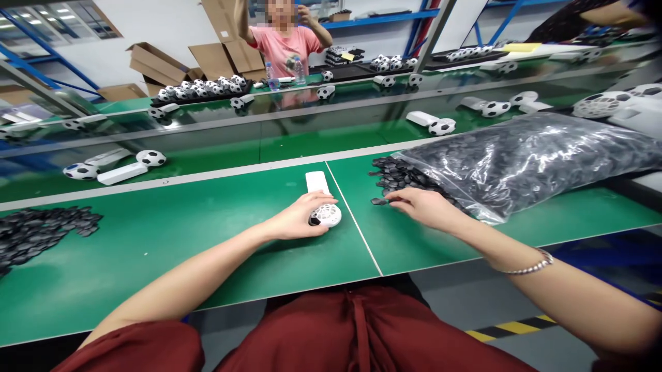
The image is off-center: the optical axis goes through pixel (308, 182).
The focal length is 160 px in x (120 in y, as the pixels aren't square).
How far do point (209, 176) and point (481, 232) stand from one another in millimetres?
556

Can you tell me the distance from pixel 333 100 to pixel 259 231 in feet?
3.897

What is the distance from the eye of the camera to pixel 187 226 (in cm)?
37.1

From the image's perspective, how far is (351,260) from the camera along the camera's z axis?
0.922ft

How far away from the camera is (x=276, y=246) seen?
0.299 metres

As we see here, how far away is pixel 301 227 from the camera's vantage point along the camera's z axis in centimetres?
24.5

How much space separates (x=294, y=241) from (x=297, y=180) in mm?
189

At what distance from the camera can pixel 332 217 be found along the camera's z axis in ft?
0.920

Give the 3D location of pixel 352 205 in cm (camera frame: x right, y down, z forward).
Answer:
(9.4, 6.4, 34.5)

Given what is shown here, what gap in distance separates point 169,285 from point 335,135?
140.9 centimetres

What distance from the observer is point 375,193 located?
363 millimetres

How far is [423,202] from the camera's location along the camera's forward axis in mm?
250

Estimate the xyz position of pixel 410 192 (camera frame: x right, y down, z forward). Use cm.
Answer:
(17.2, 2.1, 27.4)

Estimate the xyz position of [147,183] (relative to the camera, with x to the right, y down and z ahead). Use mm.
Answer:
(-452, 1, 449)

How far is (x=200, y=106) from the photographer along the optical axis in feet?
3.165

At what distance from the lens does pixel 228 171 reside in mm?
439

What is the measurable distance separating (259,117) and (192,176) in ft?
3.886

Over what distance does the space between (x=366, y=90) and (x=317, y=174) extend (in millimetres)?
971
